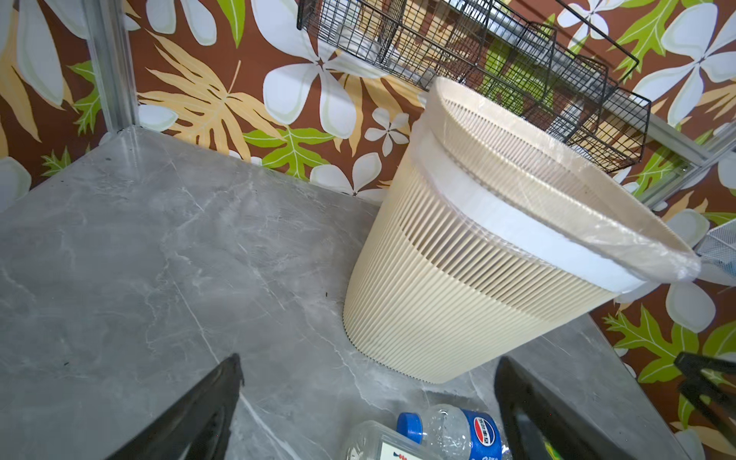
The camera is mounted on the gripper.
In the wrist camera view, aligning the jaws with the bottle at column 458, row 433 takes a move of 10 cm to the right and 23 cm down.
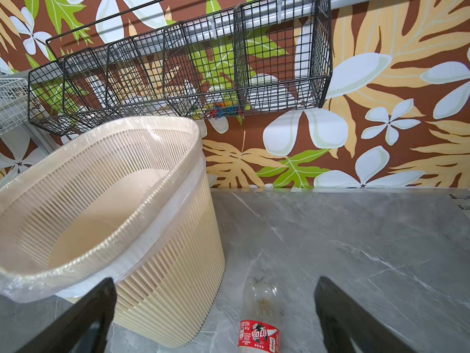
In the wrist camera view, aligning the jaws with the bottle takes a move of 7 cm to the right and 23 cm down.
